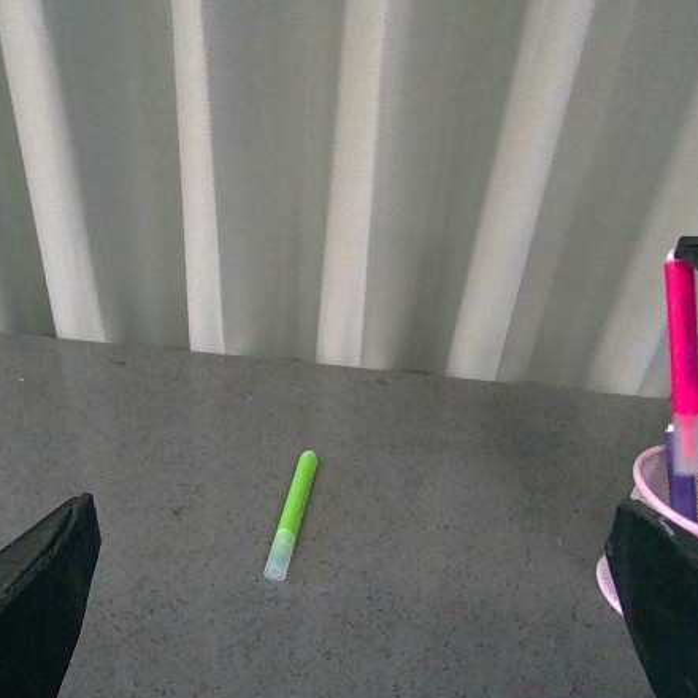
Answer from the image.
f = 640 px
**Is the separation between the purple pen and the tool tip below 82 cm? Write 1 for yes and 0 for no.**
1

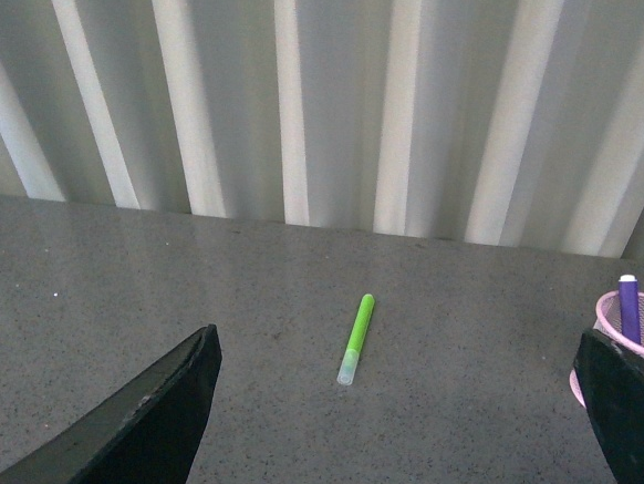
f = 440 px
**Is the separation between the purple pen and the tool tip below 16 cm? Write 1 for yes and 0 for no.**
0

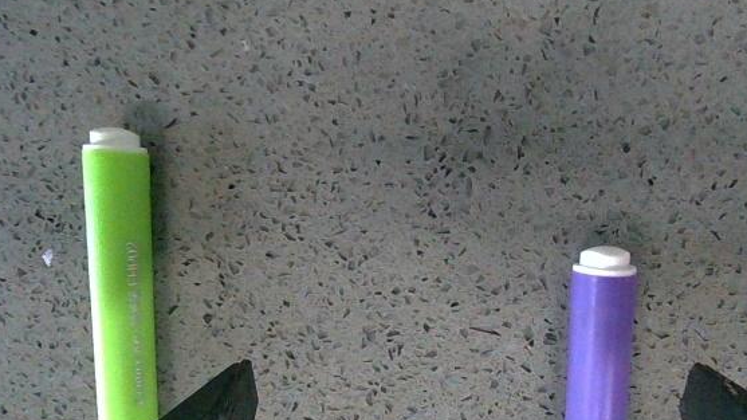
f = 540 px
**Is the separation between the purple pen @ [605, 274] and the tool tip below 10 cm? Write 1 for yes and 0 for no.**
1

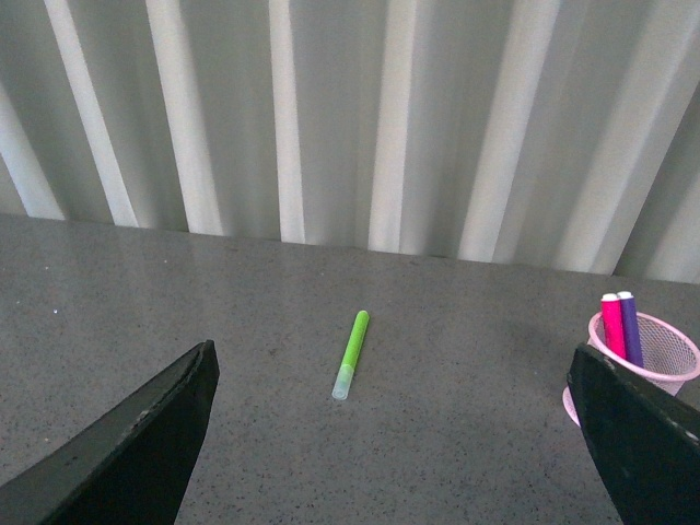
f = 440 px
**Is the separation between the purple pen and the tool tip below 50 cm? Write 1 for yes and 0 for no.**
1

